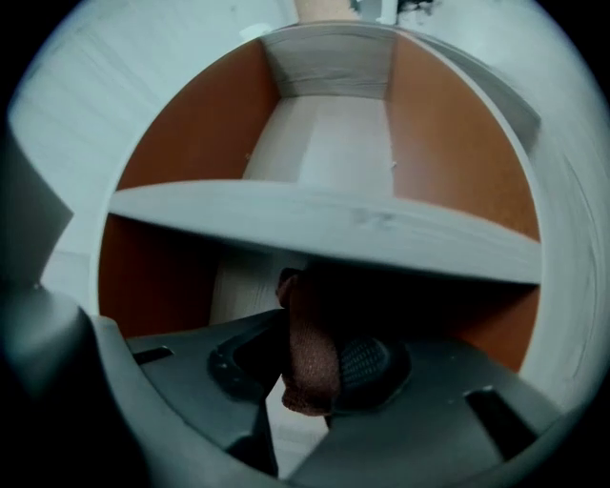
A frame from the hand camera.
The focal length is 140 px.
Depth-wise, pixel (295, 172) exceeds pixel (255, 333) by 12 cm.
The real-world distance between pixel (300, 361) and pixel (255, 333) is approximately 4 cm.
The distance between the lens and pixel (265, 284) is 16 cm.
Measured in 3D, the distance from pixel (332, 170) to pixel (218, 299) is 23 cm.
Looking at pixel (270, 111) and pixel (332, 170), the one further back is pixel (270, 111).
